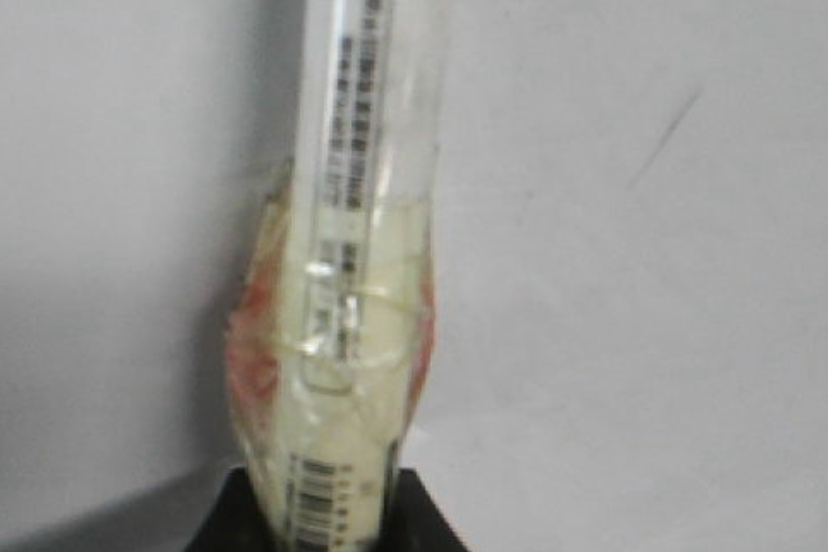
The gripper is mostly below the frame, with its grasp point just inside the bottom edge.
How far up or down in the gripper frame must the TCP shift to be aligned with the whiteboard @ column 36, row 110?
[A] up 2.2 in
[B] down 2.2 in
A
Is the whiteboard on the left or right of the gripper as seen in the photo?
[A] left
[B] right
A
